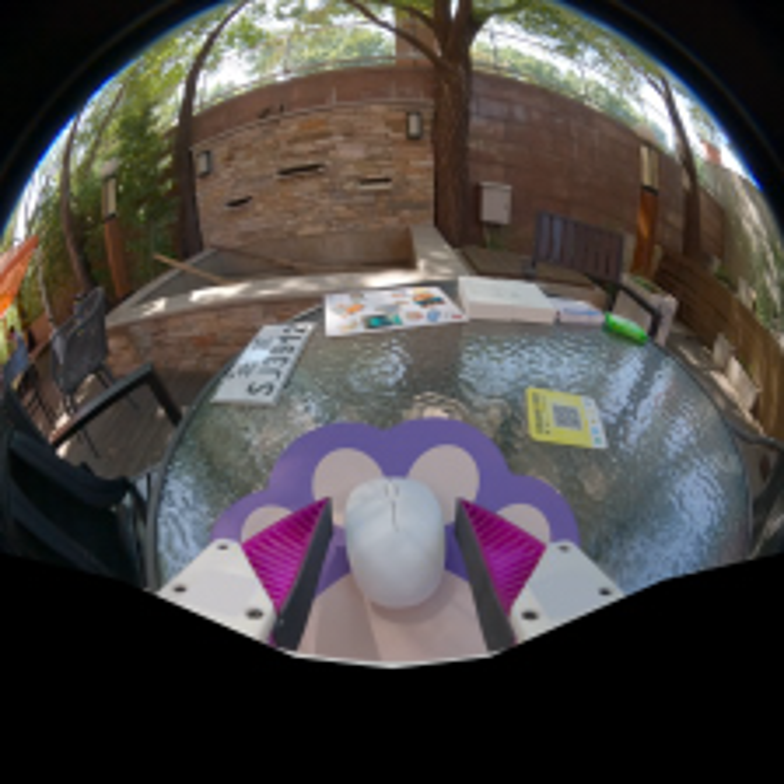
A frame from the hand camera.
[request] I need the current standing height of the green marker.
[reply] 0.023 metres.
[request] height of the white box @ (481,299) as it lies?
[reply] 0.033 metres.
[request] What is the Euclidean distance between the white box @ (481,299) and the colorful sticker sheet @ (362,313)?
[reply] 0.187 metres.
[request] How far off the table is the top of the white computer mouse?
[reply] 0.051 metres.
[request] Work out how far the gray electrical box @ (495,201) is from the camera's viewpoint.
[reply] 2.553 metres.
